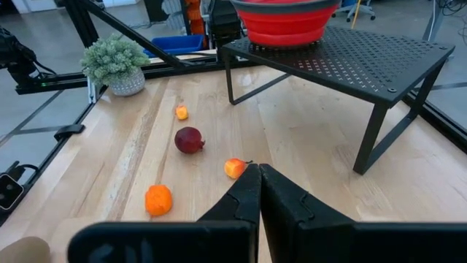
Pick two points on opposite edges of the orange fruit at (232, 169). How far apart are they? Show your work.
Actual size ≈ 3.0 cm
Endpoints: (230, 176), (238, 159)
Apparent size = √((238 - 230)² + (176 - 159)²) = 19 px
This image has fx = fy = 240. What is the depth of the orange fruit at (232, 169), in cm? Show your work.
Distance = focal length · actual size / apparent size = 240 · 3.0 / 19 = 37.9 cm
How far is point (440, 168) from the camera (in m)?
0.35
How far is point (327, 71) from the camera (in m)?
0.34
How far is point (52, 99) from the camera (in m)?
2.57
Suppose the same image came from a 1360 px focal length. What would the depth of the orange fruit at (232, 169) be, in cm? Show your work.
Distance = focal length · actual size / apparent size = 1360 · 3.0 / 19 = 214.7 cm
